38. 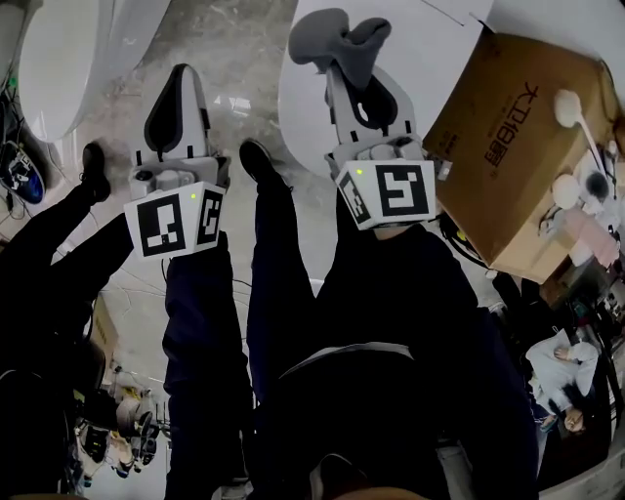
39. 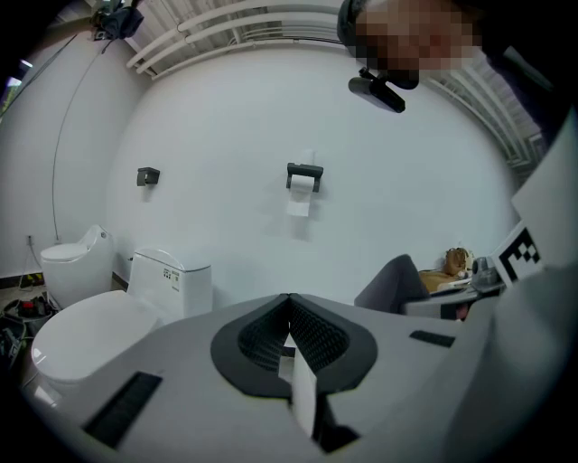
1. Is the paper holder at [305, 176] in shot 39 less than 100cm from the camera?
Yes
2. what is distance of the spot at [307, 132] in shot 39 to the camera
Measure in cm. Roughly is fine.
66
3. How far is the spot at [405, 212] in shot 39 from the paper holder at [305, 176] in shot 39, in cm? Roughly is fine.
62
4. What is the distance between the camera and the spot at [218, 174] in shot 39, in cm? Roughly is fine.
70
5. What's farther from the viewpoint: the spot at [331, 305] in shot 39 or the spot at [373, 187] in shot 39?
spot at [373, 187] in shot 39
